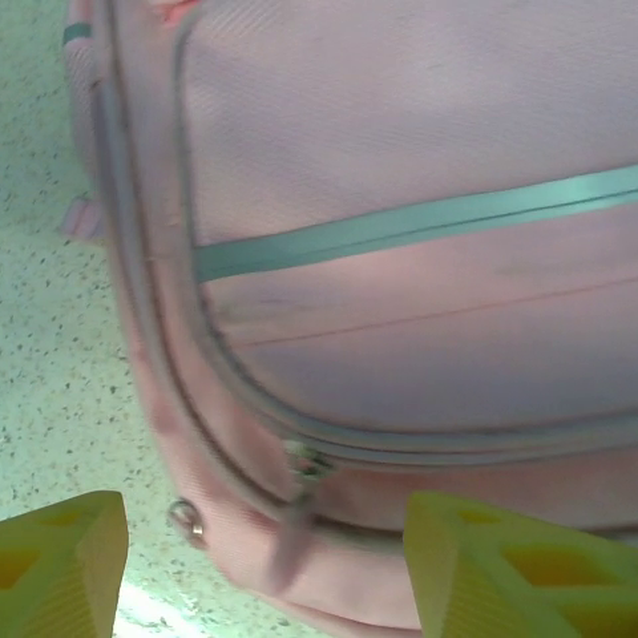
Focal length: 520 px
1. how much up/down does the arm need to go, in the tool frame, to face the large pink fabric backpack located at (392, 213) straight on
up 38 millimeters
2. Give me the range from the camera to the large pink fabric backpack located at (392, 213).
135 millimeters
3. How far laterally do the gripper fingers have to travel to be aligned with the large pink fabric backpack located at (392, 213)?
right 33 millimeters
